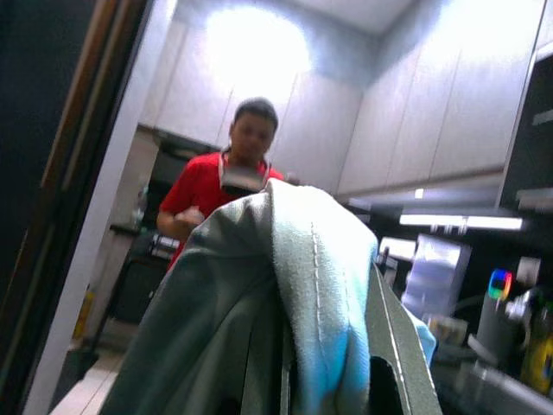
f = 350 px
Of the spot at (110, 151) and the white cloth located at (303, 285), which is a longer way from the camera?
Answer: the spot at (110, 151)
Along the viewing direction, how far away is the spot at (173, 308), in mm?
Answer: about 98 mm
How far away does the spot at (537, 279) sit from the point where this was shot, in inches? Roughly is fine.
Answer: about 46 in
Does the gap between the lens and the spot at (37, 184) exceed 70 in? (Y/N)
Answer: N
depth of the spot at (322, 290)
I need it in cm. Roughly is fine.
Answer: about 7 cm
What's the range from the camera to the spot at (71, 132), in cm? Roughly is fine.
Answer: about 86 cm
